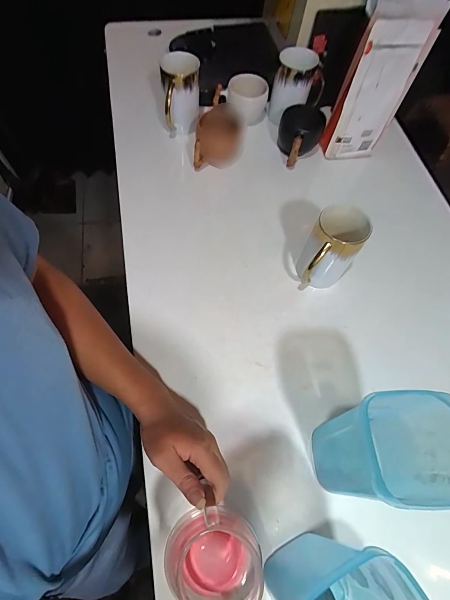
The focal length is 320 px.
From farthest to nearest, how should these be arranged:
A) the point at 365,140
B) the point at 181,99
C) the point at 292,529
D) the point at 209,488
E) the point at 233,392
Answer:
the point at 365,140 > the point at 181,99 > the point at 233,392 > the point at 292,529 > the point at 209,488

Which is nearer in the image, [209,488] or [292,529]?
[209,488]

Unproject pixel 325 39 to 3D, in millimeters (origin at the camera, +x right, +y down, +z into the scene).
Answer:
(177, -463, 699)

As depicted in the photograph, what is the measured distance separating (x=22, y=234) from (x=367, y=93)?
0.611m

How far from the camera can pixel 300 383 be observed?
0.448m

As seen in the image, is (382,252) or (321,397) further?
(382,252)

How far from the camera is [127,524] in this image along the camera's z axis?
0.472 metres

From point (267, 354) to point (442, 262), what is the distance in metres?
0.446

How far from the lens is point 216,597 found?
29.5 cm

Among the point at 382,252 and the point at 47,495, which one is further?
the point at 382,252

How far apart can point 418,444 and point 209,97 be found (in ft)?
2.390

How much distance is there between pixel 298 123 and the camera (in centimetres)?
65.5

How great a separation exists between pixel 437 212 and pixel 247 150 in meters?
0.397

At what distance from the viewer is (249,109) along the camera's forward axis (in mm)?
713

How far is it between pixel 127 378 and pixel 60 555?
182 millimetres

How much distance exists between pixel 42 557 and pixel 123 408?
0.609 ft

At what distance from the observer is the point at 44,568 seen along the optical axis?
22.7 centimetres

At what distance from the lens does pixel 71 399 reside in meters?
0.251

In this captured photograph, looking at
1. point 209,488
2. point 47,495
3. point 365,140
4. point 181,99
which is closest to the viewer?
point 47,495

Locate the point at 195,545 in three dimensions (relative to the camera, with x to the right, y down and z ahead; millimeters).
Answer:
(-34, 288, 324)

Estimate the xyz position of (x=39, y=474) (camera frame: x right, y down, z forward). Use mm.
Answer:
(-142, 135, 211)

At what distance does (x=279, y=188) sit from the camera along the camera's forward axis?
2.274 ft

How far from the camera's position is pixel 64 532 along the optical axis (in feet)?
0.812
